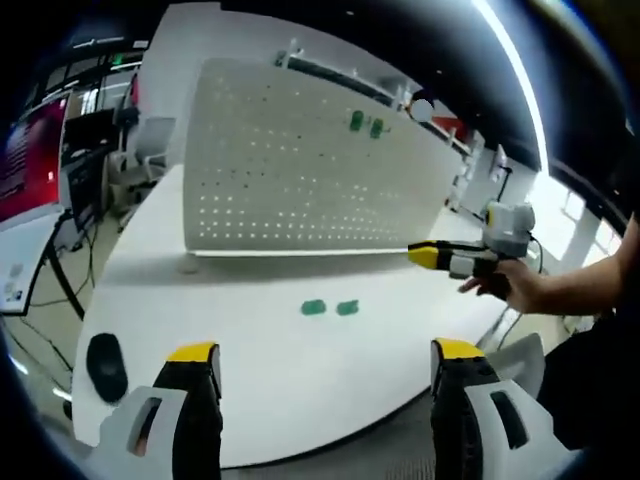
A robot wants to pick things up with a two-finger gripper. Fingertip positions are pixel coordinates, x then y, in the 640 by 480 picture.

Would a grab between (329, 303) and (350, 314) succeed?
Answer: No

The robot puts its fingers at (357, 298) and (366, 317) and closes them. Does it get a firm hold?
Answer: No

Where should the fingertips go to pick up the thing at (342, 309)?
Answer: [[340, 299], [350, 319]]

